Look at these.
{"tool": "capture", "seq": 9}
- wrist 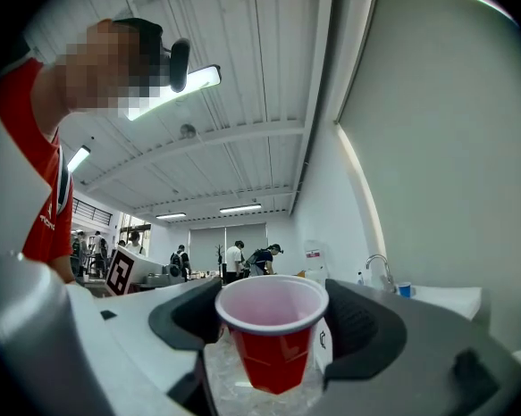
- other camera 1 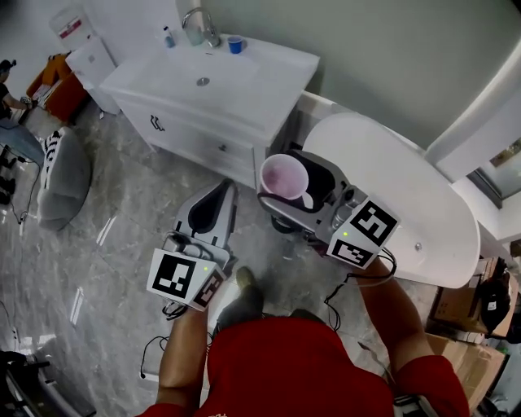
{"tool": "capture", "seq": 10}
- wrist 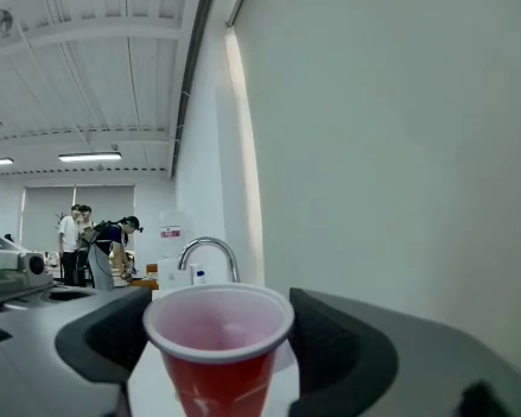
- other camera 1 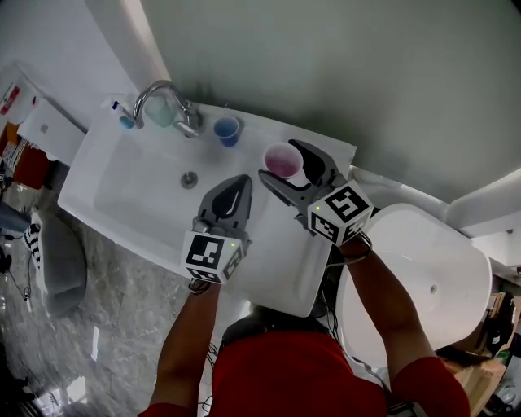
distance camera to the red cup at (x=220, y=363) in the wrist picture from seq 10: 0.05 m.
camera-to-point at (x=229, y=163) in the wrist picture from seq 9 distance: 2.48 m.
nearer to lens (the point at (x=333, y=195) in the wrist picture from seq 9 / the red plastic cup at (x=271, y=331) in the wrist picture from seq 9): The red plastic cup at (x=271, y=331) in the wrist picture from seq 9.
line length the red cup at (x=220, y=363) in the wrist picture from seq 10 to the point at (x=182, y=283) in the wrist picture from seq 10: 1.61 m.
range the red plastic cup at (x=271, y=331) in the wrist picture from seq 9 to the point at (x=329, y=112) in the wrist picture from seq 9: 1.81 m.
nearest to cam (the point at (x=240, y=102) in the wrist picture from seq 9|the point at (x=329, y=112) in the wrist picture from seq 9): The point at (x=329, y=112) in the wrist picture from seq 9.
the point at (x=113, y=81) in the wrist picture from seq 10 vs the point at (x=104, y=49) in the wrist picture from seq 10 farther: The point at (x=113, y=81) in the wrist picture from seq 10.
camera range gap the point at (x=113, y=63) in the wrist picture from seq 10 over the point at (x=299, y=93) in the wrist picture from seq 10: 0.60 m.
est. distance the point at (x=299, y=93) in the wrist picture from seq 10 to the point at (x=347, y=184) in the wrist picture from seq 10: 0.33 m.
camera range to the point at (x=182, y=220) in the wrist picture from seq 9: 4.91 m.
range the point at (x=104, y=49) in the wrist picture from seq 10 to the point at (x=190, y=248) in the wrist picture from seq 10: 2.13 m.
